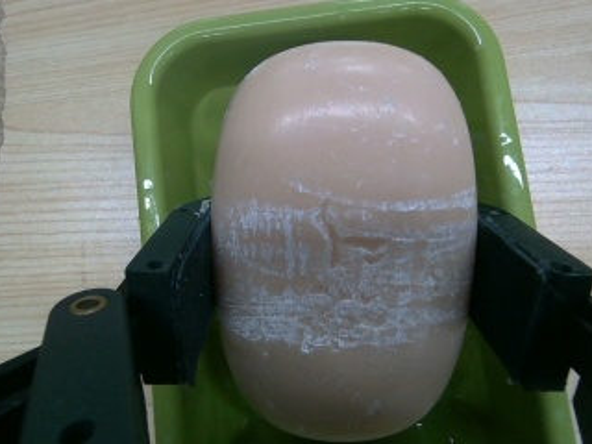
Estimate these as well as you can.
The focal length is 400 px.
Prompt: Distance from camera to the lime-green rectangular plastic dish @ (172, 102): does it exceed 300 mm?
Response: no

Prompt: Would pixel (374, 267) be farther from the viewpoint than the light wooden desk @ (17, 306)?
Response: no

Prompt: The lime-green rectangular plastic dish @ (172, 102) to the light wooden desk @ (17, 306), how far in millimetres? Just the number.
Response: 89

Prompt: Tell me if pixel (500, 110) is beyond 43 mm from the camera.
Response: yes

Prompt: Give me the range from the camera to pixel (304, 174). I need it in millimetres. Just the number.
Response: 66

Prompt: What's nearer the camera in this picture, pixel (343, 343) or pixel (544, 128)?
Response: pixel (343, 343)

Prompt: Looking at this photo, what's the depth of pixel (87, 184) in millimetres? Just the number.
Response: 137

Prompt: the depth at pixel (63, 398) in millimetres? Just the number.
Response: 47

